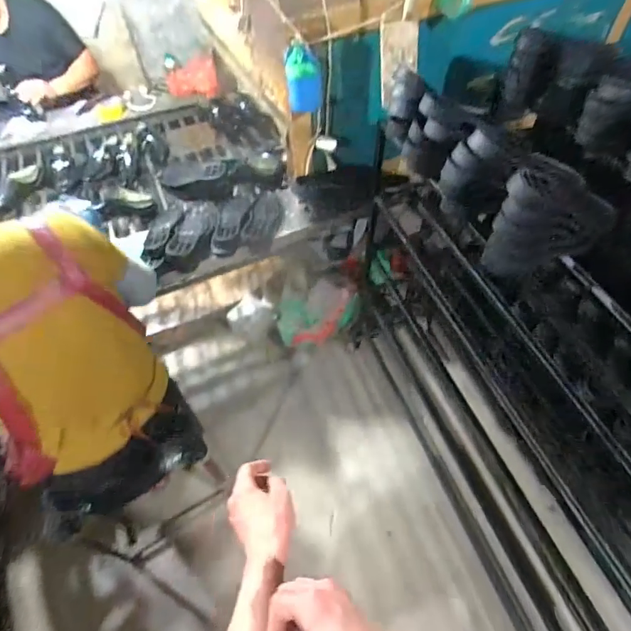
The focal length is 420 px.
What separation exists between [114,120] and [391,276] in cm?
153.8

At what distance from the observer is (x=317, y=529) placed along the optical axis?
1684 mm

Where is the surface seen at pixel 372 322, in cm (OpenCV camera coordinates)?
(26.2, 3.0, 194.1)

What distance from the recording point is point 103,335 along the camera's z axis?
0.924 metres

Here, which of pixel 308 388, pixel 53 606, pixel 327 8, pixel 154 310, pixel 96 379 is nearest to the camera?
pixel 96 379

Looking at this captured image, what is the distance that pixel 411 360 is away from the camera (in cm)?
191.1

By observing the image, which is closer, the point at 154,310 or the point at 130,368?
the point at 130,368

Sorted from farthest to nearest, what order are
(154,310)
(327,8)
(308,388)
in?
(154,310) > (308,388) > (327,8)

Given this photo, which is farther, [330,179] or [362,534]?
[362,534]

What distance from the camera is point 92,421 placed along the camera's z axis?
3.207ft

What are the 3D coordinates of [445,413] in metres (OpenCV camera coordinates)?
(0.550, 0.414, 1.793)

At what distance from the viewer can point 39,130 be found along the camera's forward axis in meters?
2.018

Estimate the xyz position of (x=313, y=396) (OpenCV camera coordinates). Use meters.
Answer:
(-0.010, 0.373, 1.963)

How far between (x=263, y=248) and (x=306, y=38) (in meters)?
0.660

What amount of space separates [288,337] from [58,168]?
1184 millimetres

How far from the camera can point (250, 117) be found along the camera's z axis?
79.28 inches

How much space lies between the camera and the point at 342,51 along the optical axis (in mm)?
1223

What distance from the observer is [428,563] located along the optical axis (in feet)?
5.155

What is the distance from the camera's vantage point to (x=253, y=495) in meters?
0.581

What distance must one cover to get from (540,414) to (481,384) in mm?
293

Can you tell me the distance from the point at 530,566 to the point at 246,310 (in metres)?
1.533

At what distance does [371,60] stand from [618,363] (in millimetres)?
1050

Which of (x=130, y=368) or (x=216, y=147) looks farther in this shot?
(x=216, y=147)
